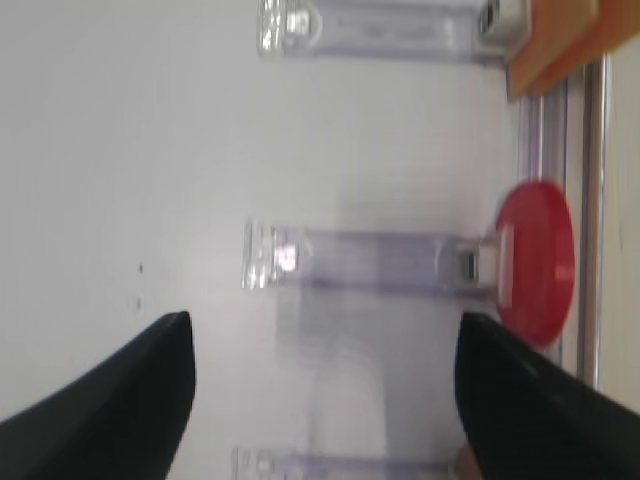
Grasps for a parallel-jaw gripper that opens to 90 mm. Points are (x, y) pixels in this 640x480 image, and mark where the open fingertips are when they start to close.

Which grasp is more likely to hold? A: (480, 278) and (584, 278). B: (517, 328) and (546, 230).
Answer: A

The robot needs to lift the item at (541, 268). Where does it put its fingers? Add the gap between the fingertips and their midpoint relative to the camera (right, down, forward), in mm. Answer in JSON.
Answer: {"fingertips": [[533, 174], [544, 355]], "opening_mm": 90, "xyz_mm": [109, 23, 246]}

